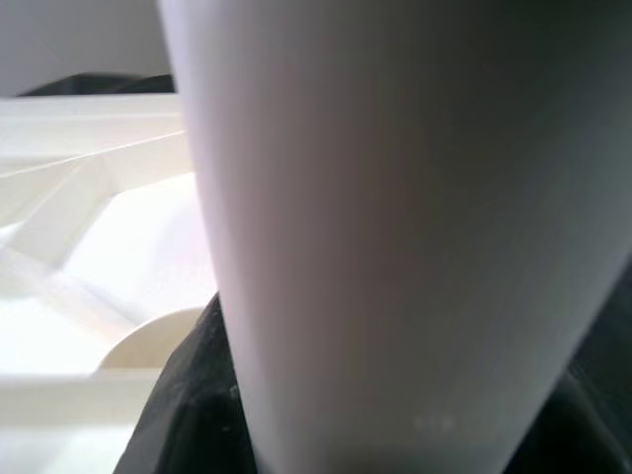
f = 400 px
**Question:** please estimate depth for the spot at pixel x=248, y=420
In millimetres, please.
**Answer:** 63 mm

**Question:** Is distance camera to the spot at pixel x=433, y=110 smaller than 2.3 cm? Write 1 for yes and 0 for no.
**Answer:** 0

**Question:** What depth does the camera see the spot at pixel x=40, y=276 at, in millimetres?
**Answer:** 199 mm

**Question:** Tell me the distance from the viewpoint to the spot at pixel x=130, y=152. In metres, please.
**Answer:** 0.273 m

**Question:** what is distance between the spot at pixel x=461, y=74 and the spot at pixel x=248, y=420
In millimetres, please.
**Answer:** 57 mm

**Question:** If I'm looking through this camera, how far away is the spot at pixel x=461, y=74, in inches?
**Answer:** 1.5 in

